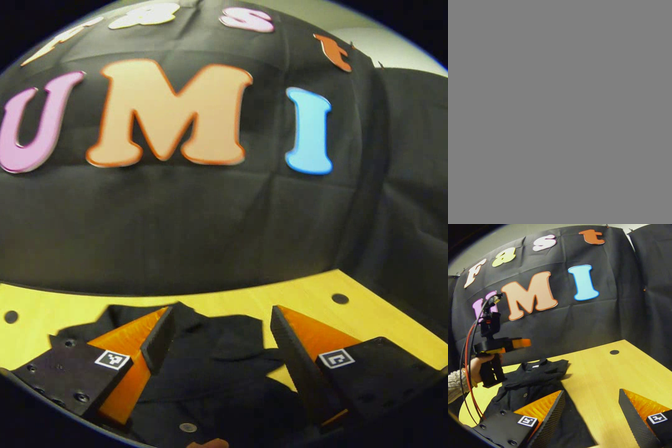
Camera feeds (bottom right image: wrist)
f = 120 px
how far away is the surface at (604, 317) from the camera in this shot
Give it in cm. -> about 69.9 centimeters
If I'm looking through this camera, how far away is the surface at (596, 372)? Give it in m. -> about 0.418 meters
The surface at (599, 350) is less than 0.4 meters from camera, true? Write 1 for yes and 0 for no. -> 0
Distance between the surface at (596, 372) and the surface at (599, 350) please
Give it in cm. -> about 22.8 centimeters
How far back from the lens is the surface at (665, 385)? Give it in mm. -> about 209 millimeters
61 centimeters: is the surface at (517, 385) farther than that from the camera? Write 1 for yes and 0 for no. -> 0
